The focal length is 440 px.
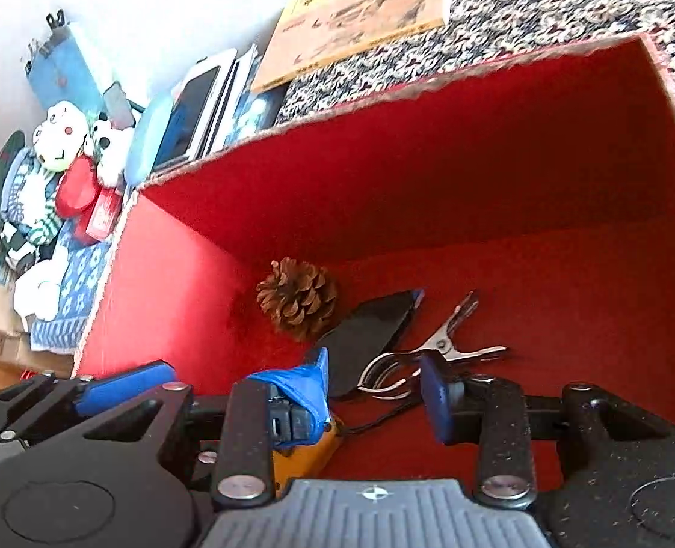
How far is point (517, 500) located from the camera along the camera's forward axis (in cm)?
5.3

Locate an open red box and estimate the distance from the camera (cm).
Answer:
(437, 80), 15.6 cm

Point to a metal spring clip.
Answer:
(437,345)

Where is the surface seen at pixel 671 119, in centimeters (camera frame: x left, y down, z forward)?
(-9.8, -4.5, 10.0)

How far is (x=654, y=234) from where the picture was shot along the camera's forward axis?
0.620 feet

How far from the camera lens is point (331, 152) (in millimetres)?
206

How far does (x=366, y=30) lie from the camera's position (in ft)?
1.355

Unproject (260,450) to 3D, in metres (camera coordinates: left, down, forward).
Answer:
(0.013, 0.028, 0.067)

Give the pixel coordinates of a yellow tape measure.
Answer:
(305, 453)

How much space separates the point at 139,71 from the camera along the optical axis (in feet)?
2.328

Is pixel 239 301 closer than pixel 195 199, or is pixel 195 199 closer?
pixel 195 199

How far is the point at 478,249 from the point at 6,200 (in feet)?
2.838

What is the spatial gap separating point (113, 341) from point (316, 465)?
138 mm

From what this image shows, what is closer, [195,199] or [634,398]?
[634,398]

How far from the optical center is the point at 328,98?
41.3 cm

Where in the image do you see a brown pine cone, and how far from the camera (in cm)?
(298, 299), 27.2 cm

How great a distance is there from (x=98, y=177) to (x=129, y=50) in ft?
0.842

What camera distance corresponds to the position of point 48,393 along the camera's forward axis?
0.178m

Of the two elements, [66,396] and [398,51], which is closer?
[66,396]

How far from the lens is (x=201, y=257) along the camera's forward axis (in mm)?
305

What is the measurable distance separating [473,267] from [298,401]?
0.178m
